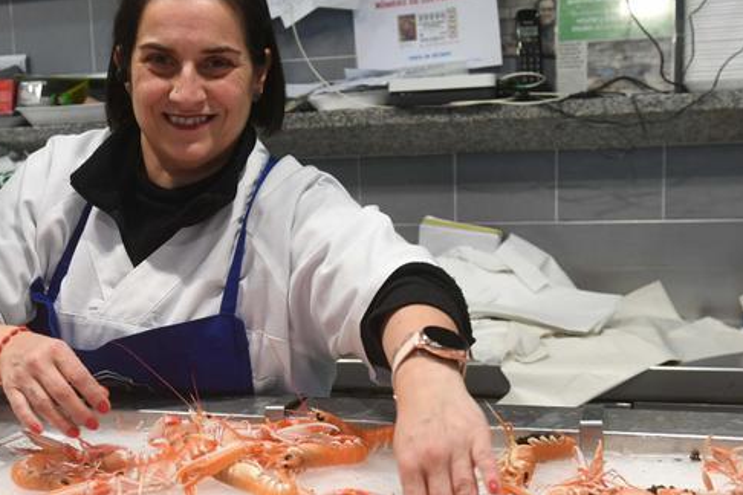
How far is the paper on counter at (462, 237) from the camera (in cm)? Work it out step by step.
Endpoints: (418, 226), (502, 242)
True size ≈ 29.3 cm
Apparent size = √((502 − 418)² + (242 − 226)²) = 86 px
Focal length ≈ 980 px
Distance from the camera = focal length × true size ÷ apparent size = 980 × 29.3 ÷ 86 = 333.9 cm
